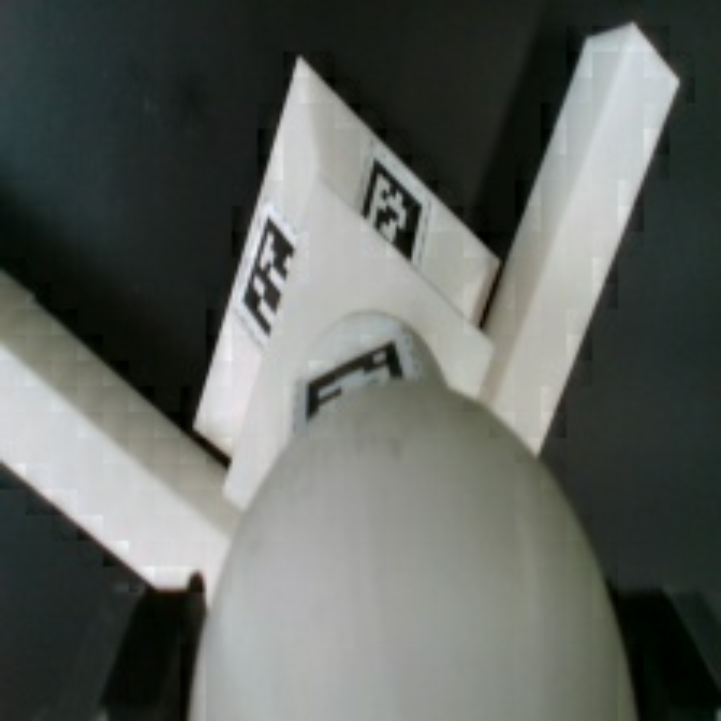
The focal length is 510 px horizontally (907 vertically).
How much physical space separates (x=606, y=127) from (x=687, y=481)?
0.11 metres

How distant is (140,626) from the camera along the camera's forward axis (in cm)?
7.6

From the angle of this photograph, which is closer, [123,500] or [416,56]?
[123,500]

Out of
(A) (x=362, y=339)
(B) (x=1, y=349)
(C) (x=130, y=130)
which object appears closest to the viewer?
(A) (x=362, y=339)

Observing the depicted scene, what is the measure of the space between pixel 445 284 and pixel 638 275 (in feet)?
0.28

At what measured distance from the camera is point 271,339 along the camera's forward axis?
0.13 metres

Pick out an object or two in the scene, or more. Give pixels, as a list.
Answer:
- bulb (403,532)

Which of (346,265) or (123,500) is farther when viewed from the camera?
(123,500)

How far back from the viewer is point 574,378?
0.21m

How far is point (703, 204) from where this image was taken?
0.20 meters

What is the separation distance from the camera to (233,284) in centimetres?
18.9

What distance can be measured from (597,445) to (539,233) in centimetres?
7.0

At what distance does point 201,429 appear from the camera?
0.19 meters

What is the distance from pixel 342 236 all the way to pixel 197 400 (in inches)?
3.52

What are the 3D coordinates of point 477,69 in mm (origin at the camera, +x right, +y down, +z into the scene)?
(41, -59, 188)

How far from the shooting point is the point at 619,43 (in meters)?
0.17

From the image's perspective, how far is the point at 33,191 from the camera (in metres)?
0.18

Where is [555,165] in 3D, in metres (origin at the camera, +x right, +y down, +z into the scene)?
(0.067, -0.037, 0.180)
